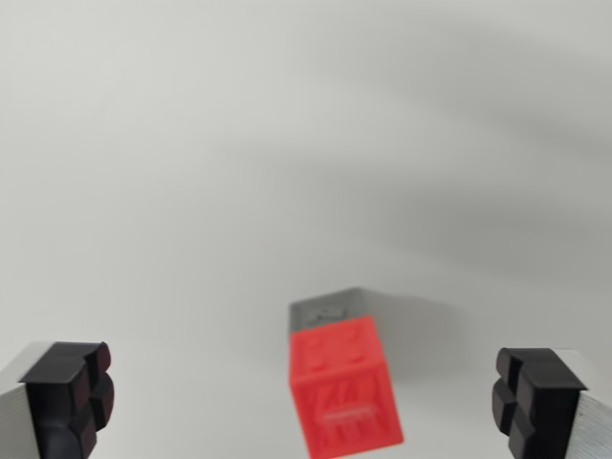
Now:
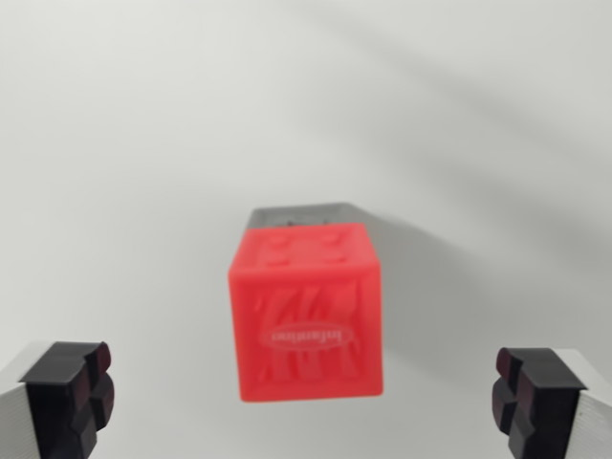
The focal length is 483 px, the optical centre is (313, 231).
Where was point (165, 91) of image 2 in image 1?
[212, 234]
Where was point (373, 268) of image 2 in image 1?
[382, 364]
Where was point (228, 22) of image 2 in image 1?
[249, 180]
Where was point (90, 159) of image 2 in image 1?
[165, 290]
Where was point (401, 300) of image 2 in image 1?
[412, 350]
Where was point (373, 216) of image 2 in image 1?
[379, 293]
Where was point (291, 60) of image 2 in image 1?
[298, 197]
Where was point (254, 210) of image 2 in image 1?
[290, 306]
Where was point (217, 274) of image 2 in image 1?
[270, 355]
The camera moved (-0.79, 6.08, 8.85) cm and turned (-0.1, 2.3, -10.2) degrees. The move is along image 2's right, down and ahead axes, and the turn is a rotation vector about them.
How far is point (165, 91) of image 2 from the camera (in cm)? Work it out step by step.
In image 1: (212, 234)
Lens distortion: small
With the camera's turn undone = (212, 234) rotated by (0.1, -2.3, 10.2) degrees = (193, 213)
Shift in y = 213 - 91 = 122 px
Pixels from centre = 213 - 231 = -18 px
Depth = (focal length * move down - pixels from centre * move ahead) / shift = (483 * 6.08 - (-18) * 8.85) / 122 = (2936.64 - (-159.3)) / 122 = 3095.94 / 122 = 25.4 cm
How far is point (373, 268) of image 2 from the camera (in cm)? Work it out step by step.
In image 1: (382, 364)
Lens distortion: small
With the camera's turn undone = (382, 364) rotated by (0.1, -2.3, 10.2) degrees = (338, 371)
Shift in y = 371 - 268 = 103 px
Pixels from centre = 371 - 231 = 140 px
Depth = (focal length * move down - pixels from centre * move ahead) / shift = (483 * 6.08 - 140 * 8.85) / 103 = (2936.64 - 1239) / 103 = 1697.64 / 103 = 16.5 cm
